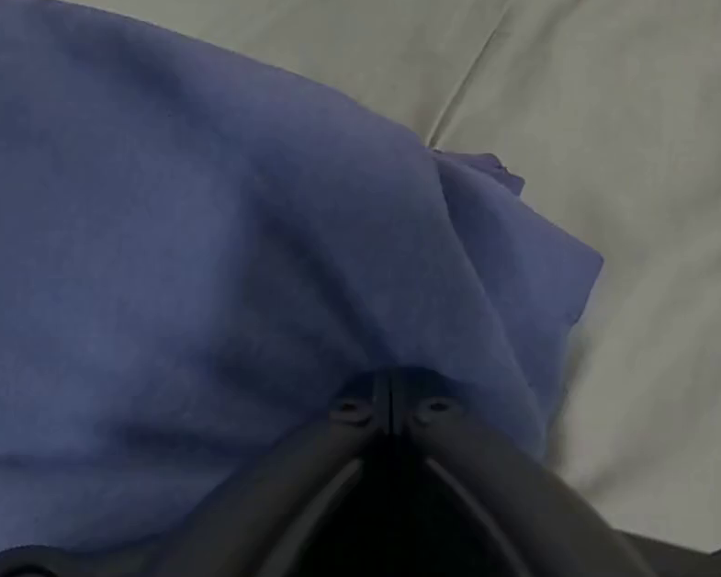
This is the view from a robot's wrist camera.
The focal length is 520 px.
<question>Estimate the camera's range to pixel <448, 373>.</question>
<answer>The camera sees pixel <448, 373> at a depth of 109 millimeters.</answer>
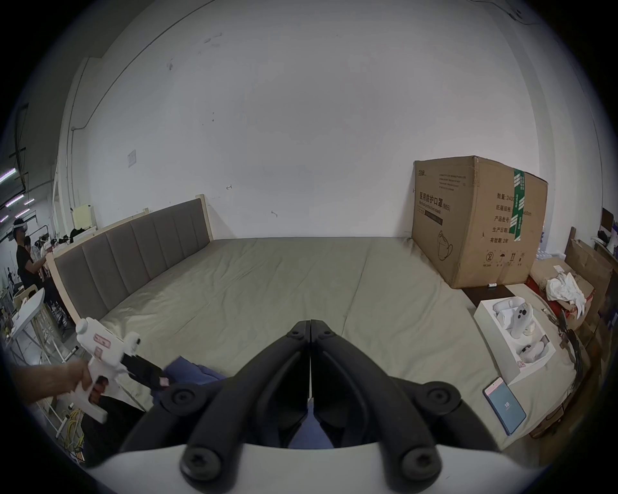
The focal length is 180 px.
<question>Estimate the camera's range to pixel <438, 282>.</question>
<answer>The camera sees pixel <438, 282> at a depth of 609 millimeters.</answer>
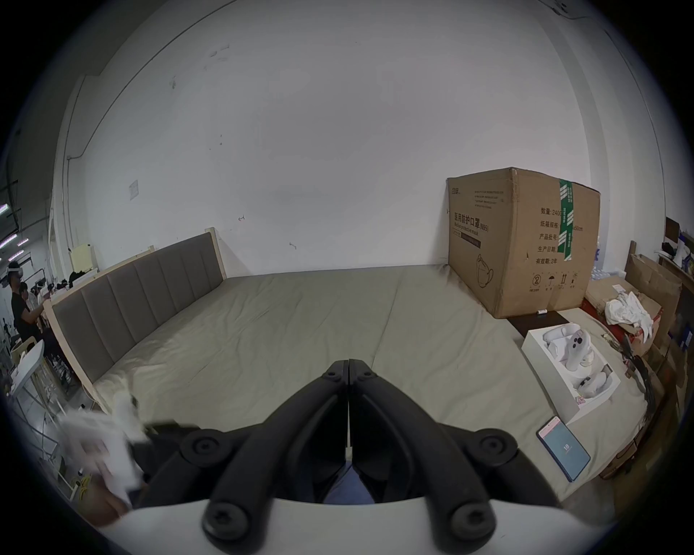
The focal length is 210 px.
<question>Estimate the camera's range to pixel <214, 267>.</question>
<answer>The camera sees pixel <214, 267> at a depth of 1218 millimeters.</answer>
